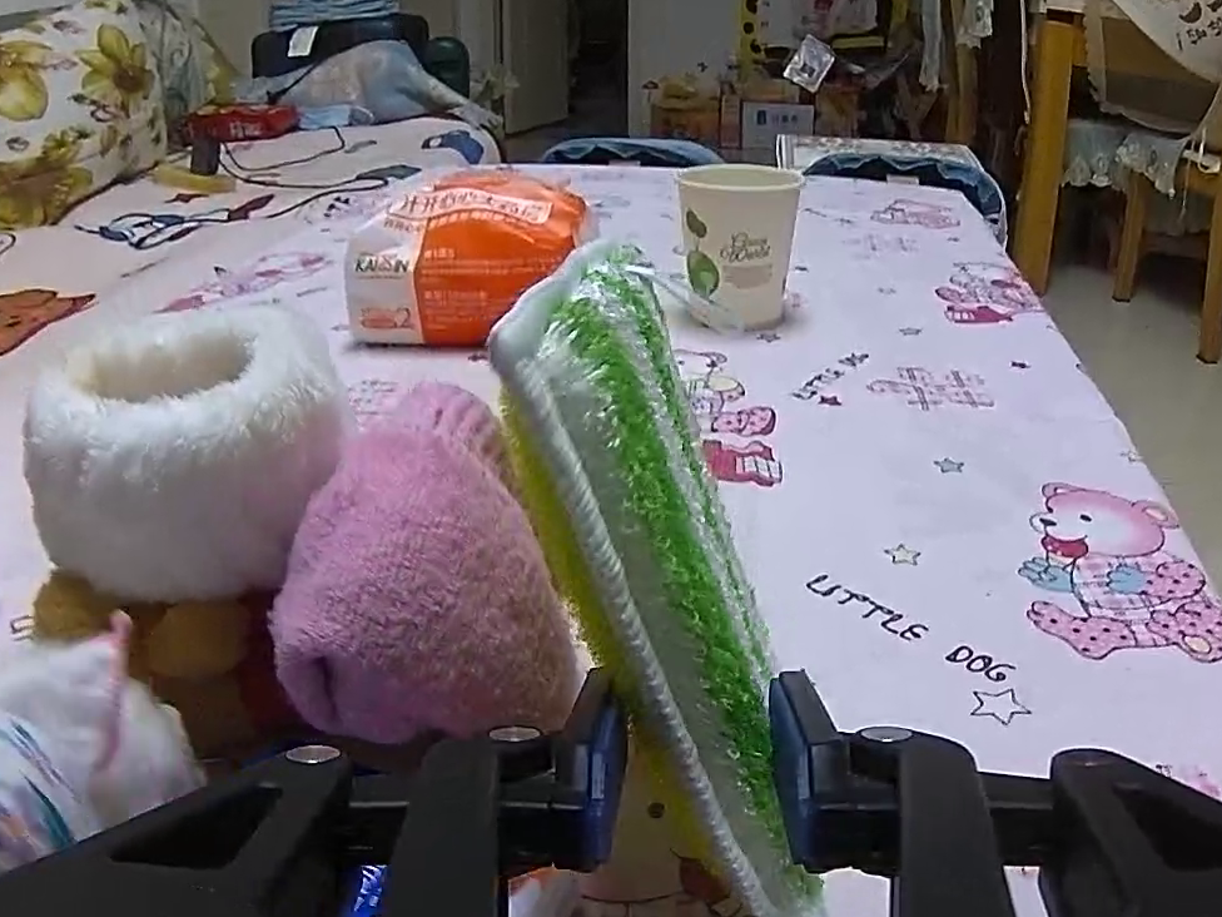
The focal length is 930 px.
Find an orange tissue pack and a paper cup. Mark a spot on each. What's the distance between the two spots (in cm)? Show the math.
Orange tissue pack: at (476, 252), depth ≈ 39.0 cm
Paper cup: at (739, 246), depth ≈ 41.8 cm
Offset across the image ≈ 11.6 cm
Depth offset = 41.8 - 39.0 = 2.8 cm
Straight-line distance = sqrt(offset across the image^2 + depth offset^2) = sqrt(11.6^2 + 2.8^2) = 11.9 cm
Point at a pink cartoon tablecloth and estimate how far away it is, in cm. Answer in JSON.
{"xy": [1002, 452], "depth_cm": 32.8}
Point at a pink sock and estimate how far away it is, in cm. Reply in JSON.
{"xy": [413, 578], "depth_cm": 13.8}
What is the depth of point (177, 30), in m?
1.45
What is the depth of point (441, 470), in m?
0.15
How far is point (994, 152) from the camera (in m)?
2.01
